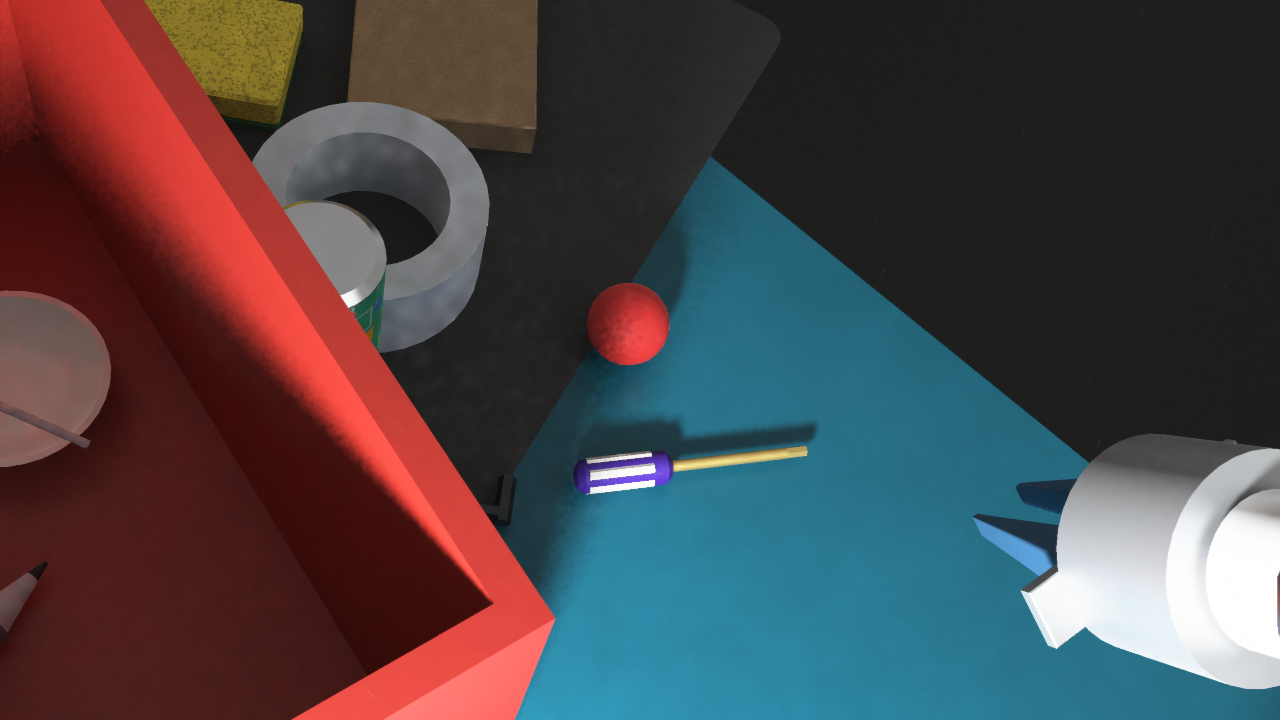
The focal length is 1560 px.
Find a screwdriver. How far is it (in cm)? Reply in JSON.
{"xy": [658, 467], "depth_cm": 72.3}
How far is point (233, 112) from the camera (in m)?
0.781
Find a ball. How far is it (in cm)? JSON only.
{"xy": [628, 324], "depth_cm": 73.3}
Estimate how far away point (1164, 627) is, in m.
0.482
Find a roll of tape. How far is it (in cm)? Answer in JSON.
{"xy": [402, 172], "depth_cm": 76.9}
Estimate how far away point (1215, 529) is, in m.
0.480
